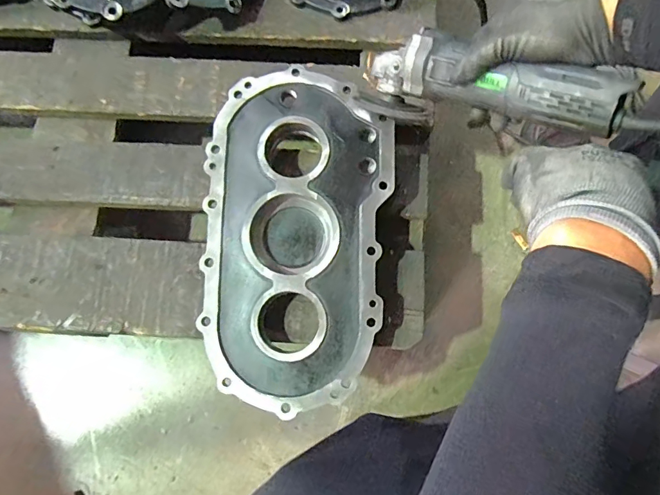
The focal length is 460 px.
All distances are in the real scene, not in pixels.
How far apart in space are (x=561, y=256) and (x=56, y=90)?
68.6cm

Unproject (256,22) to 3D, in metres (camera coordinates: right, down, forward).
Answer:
(-0.102, -0.317, 0.664)

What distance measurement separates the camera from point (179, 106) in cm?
65.2

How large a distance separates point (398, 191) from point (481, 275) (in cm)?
21.7

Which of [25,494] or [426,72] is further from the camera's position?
[25,494]

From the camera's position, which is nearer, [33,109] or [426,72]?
[426,72]

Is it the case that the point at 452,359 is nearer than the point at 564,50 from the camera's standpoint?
No

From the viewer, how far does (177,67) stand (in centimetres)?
66.4

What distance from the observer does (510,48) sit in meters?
0.415

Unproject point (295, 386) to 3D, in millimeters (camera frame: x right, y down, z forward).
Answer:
(-38, 161, 542)

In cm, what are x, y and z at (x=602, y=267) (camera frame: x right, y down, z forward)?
(14.2, 1.0, 23.2)

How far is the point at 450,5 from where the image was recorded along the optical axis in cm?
81.6

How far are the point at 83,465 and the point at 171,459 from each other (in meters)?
0.125

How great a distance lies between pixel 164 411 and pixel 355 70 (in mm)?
570

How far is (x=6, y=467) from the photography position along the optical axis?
0.708 m

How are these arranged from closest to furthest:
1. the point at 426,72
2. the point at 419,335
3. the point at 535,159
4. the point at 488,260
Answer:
1. the point at 535,159
2. the point at 426,72
3. the point at 419,335
4. the point at 488,260

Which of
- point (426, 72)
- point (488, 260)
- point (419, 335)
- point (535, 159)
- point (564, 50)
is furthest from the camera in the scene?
point (488, 260)

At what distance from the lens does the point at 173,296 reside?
594 mm

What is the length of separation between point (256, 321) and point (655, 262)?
0.420m

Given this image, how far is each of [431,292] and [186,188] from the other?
15.23 inches

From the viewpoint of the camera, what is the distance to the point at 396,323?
0.572 m

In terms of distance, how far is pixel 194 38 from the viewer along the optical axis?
2.217 ft

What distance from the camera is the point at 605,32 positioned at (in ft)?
1.234
